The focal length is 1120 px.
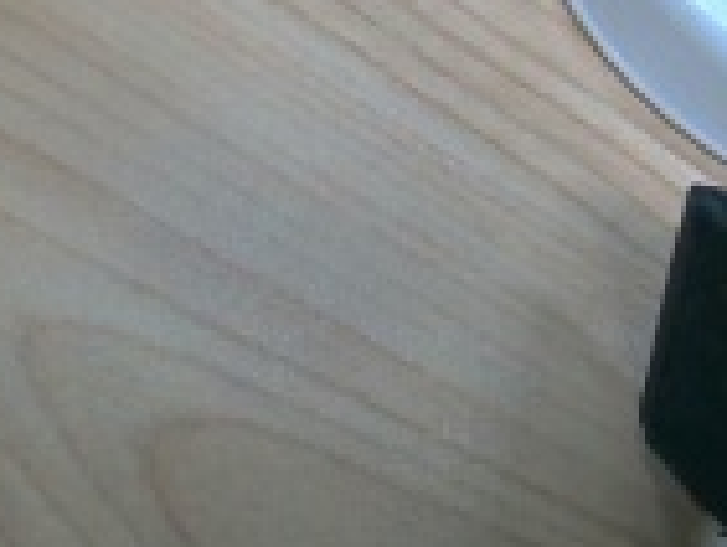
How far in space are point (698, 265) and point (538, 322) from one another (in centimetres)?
2.4

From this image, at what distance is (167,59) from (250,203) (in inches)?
0.75

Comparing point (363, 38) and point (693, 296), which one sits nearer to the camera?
point (693, 296)

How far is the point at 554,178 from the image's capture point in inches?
4.71

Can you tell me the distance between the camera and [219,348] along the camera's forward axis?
4.14 inches

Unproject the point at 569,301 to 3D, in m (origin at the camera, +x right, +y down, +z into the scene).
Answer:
(0.019, 0.002, 0.114)

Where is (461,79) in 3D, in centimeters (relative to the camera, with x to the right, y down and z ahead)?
(1.0, -2.1, 12.3)

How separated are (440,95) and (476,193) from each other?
12mm

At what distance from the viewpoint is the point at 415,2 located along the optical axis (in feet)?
0.414

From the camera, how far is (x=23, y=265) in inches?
4.12

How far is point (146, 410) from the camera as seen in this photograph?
0.101m

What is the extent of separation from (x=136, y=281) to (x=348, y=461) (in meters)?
0.026

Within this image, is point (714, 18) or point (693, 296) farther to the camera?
point (714, 18)

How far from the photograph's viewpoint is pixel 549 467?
107 mm

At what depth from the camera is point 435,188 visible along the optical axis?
0.383 feet

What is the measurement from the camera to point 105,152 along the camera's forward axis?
0.111m

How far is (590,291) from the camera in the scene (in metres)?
0.115

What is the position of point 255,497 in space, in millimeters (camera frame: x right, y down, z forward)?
(-10, 20, 100)

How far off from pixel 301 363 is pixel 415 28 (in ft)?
0.135

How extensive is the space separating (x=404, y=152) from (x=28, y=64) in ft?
0.132

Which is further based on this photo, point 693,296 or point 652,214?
point 652,214
